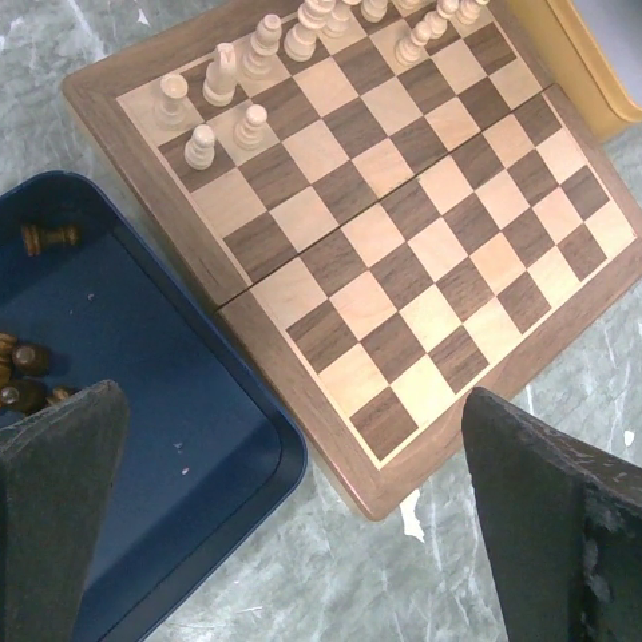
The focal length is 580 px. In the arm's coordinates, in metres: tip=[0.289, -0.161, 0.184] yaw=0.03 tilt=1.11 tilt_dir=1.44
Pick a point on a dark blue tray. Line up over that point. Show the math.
Dark blue tray: at (90, 300)
Going straight down, the gripper lands at: (205, 414)
Error right in the image ~ -0.063 m
Error up in the image ~ 0.059 m
Image right, in the arm's axes = (cos(yaw), sin(yaw)) = (cos(0.03), sin(0.03)) = (1.000, 0.030)
Image up, in the arm's axes = (-sin(yaw), cos(yaw)) = (-0.030, 1.000)
Move = error right * image right + error up * image up = -0.063 * (1.000, 0.030) + 0.059 * (-0.030, 1.000) = (-0.065, 0.057) m
Goal = tip + move = (0.289, -0.161) + (-0.065, 0.057) = (0.224, -0.104) m
Length of the move = sqrt((-0.065)**2 + 0.057**2) = 0.086 m
Lined up to begin with (within 0.02 m)? 0.086 >= 0.02, so no
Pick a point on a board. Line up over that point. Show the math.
Board: at (409, 241)
Going straight down, the gripper lands at: (205, 414)
Error right in the image ~ 0.113 m
Error up in the image ~ 0.104 m
Image right, in the arm's axes = (cos(yaw), sin(yaw)) = (cos(0.03), sin(0.03)) = (1.000, 0.030)
Image up, in the arm's axes = (-sin(yaw), cos(yaw)) = (-0.030, 1.000)
Move = error right * image right + error up * image up = 0.113 * (1.000, 0.030) + 0.104 * (-0.030, 1.000) = (0.110, 0.107) m
Goal = tip + move = (0.289, -0.161) + (0.110, 0.107) = (0.399, -0.054) m
Length of the move = sqrt(0.110**2 + 0.107**2) = 0.153 m
Lined up to begin with (within 0.02 m)? 0.153 >= 0.02, so no
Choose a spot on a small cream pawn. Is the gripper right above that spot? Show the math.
Small cream pawn: at (201, 146)
Going straight down, the gripper lands at: (205, 414)
Error right in the image ~ -0.014 m
Error up in the image ~ 0.131 m
Image right, in the arm's axes = (cos(yaw), sin(yaw)) = (cos(0.03), sin(0.03)) = (1.000, 0.030)
Image up, in the arm's axes = (-sin(yaw), cos(yaw)) = (-0.030, 1.000)
Move = error right * image right + error up * image up = -0.014 * (1.000, 0.030) + 0.131 * (-0.030, 1.000) = (-0.018, 0.131) m
Goal = tip + move = (0.289, -0.161) + (-0.018, 0.131) = (0.271, -0.030) m
Length of the move = sqrt((-0.018)**2 + 0.131**2) = 0.132 m
Lined up (within 0.02 m)? 0.132 >= 0.02, so no
